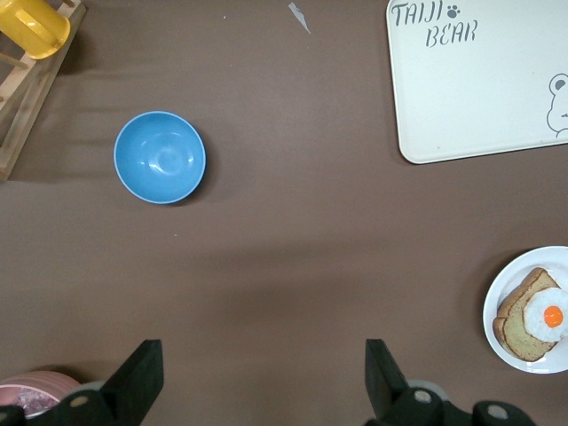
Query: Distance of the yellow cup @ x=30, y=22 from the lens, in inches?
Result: 17.3
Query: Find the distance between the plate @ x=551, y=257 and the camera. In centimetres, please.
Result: 56.0
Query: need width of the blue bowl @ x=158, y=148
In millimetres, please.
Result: 136
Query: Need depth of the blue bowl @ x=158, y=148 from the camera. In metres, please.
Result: 0.546
